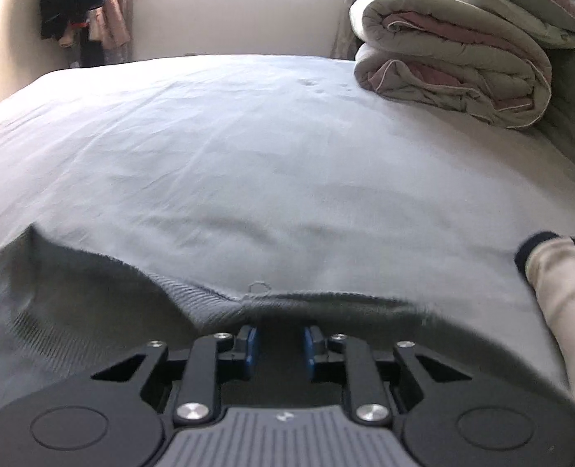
**Check which of the spot at pixel (x=223, y=10) and the spot at pixel (x=387, y=226) is farther from the camera.**
spot at pixel (x=223, y=10)

**Out of the spot at pixel (x=162, y=32) and the spot at pixel (x=456, y=388), which one is the farther away?**
spot at pixel (x=162, y=32)

**Give the 3D distance separating the spot at pixel (x=35, y=359) and the spot at pixel (x=162, y=32). In inches, please. No need to be exact. Leave out the unit.**
90

